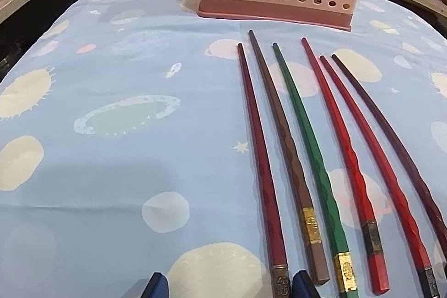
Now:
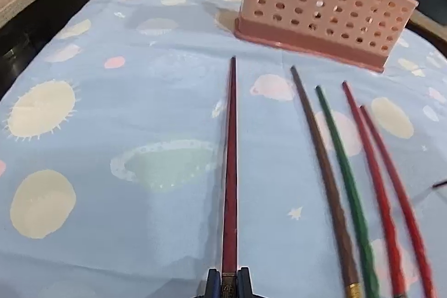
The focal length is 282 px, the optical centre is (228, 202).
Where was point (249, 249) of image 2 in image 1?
[192, 179]
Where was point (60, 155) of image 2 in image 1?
[35, 124]
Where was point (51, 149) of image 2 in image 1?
[29, 121]
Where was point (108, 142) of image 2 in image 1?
[75, 108]
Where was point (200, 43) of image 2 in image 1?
[163, 24]
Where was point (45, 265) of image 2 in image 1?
[14, 210]
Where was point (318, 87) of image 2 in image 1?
[274, 44]
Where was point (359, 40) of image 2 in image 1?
[317, 1]
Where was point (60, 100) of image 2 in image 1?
[39, 84]
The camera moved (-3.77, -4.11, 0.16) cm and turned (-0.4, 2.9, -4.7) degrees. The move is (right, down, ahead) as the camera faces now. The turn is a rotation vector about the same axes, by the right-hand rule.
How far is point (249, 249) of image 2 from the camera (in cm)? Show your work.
In image 1: (192, 179)
Lens distortion: small
Corrected for the turn = (192, 179) rotated by (0.4, -2.9, 4.7) degrees = (179, 173)
Disparity in y = 173 - 249 = -76 px
Pixels from centre = 173 - 202 = -29 px
Depth = (focal length * move down - pixels from centre * move ahead) / disparity = (282 * (-4.11) - (-29) * 0.16) / (-76) = (-1159.02 - (-4.64)) / (-76) = -1154.38 / (-76) = 15.2 cm
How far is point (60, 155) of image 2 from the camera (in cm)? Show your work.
In image 1: (35, 124)
Lens distortion: too large to triangulate
Depth by eye ≈ 16.2 cm
